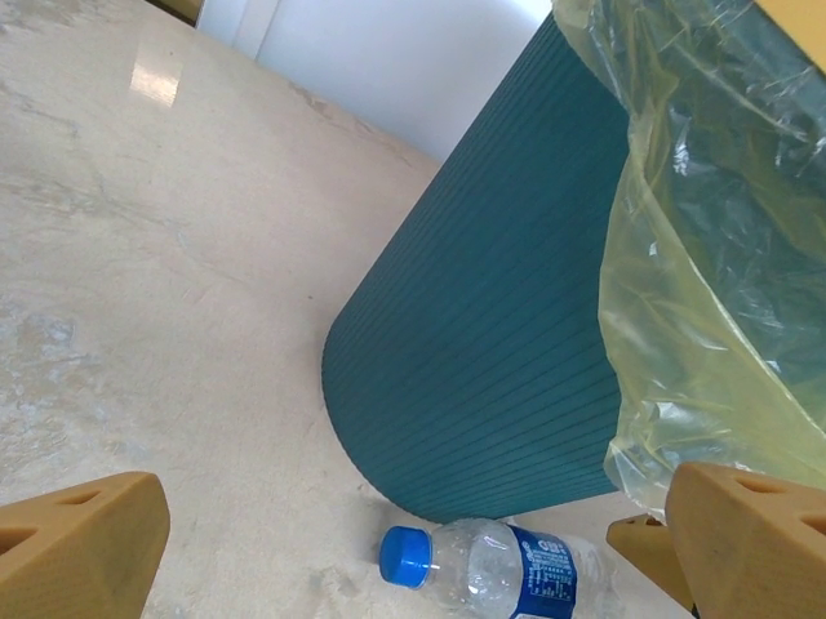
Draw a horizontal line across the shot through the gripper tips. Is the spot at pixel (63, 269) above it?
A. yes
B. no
A
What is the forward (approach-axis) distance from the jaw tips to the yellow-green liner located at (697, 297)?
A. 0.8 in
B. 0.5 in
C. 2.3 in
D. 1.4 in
C
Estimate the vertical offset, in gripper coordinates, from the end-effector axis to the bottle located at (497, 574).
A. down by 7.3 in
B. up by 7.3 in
A
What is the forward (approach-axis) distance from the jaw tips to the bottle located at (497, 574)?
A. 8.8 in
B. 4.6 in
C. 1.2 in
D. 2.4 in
B
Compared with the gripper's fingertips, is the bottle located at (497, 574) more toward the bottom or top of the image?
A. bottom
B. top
A
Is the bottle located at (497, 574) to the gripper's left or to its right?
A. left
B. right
B
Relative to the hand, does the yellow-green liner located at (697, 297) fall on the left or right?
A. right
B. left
A
